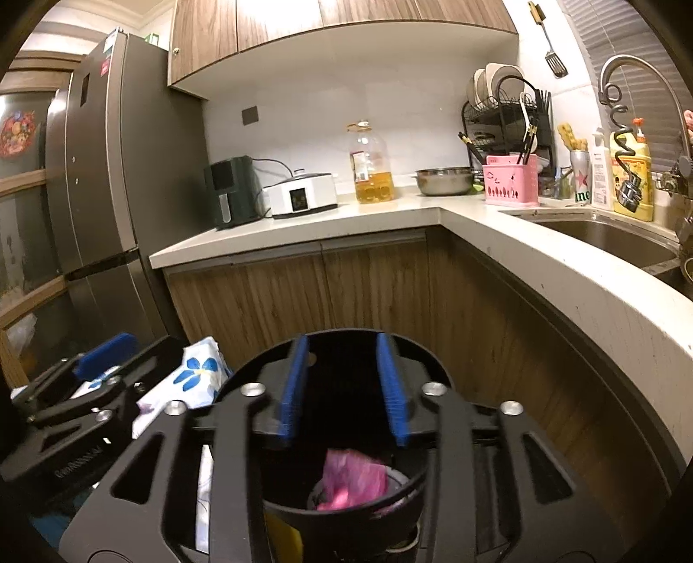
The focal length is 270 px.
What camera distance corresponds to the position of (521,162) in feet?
1.559

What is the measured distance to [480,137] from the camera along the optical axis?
95.1cm

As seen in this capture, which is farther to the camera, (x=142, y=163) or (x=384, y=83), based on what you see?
(x=384, y=83)

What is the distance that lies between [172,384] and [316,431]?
0.862ft

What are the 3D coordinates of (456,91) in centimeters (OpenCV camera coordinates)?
(55.7, -90.3, 97.3)

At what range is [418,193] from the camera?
1.162 m

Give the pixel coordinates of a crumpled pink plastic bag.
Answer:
(353, 481)

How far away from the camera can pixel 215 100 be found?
1.065 m

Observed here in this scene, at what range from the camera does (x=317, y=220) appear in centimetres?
72.7

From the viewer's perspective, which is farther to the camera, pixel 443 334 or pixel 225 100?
pixel 225 100

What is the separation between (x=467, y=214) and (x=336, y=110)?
0.928m

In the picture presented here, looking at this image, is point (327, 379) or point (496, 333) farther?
point (496, 333)

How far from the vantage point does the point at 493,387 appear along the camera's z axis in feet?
1.387

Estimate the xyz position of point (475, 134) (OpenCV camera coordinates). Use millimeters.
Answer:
(597, -639, 961)

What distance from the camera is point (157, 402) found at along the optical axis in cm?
30.9

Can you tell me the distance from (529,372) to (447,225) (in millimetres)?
398

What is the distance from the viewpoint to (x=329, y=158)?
114.7 centimetres

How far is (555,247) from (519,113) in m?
0.870
